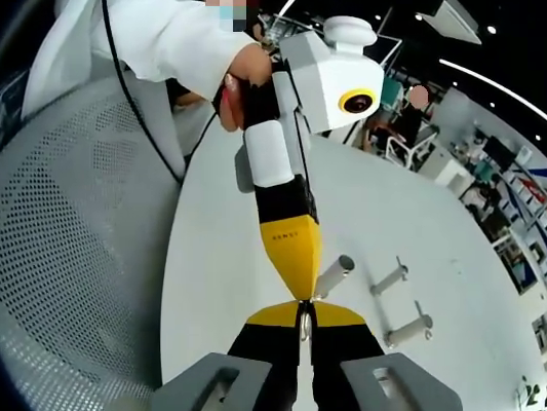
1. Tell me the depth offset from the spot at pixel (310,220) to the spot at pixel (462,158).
About 2907 mm further away.
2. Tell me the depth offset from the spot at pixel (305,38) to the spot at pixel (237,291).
About 99 mm further away.
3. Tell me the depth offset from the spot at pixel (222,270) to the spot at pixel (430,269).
About 114 mm further away.
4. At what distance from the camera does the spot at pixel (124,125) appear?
Roughly 184 mm from the viewpoint.
